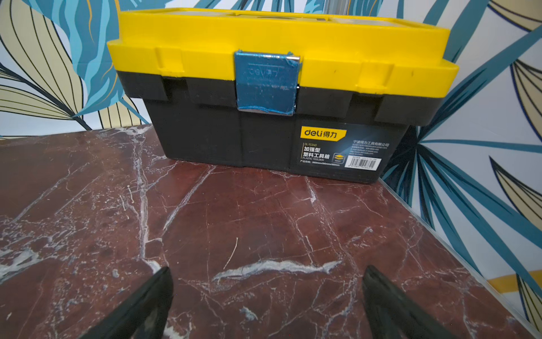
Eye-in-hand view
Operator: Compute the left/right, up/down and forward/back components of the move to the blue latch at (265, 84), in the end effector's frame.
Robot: 0.003 m left; 0.070 m up; 0.154 m forward
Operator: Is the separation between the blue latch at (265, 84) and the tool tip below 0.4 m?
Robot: yes
